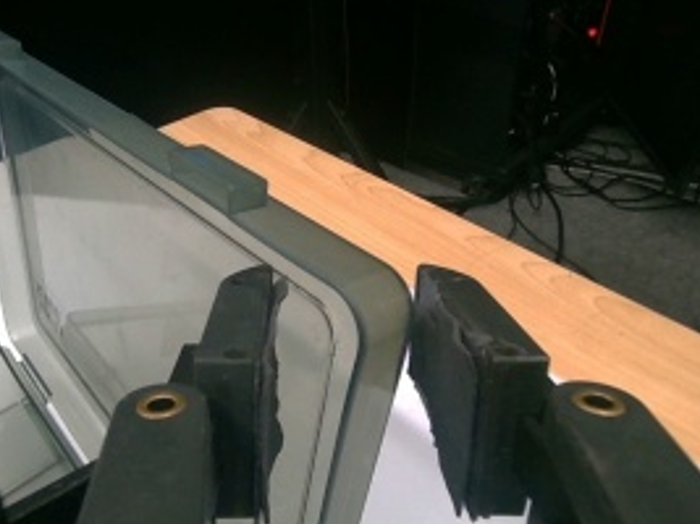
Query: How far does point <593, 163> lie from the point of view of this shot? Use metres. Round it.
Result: 1.75
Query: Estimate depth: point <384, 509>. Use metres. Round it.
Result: 0.22
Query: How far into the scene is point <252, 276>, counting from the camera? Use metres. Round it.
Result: 0.09
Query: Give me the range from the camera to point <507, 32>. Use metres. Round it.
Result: 1.38
